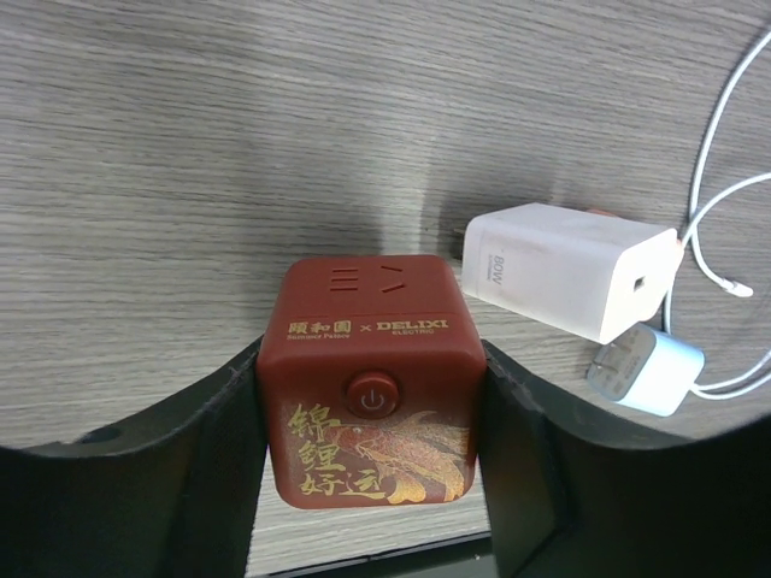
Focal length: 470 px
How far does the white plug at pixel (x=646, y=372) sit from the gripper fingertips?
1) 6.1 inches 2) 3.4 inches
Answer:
1
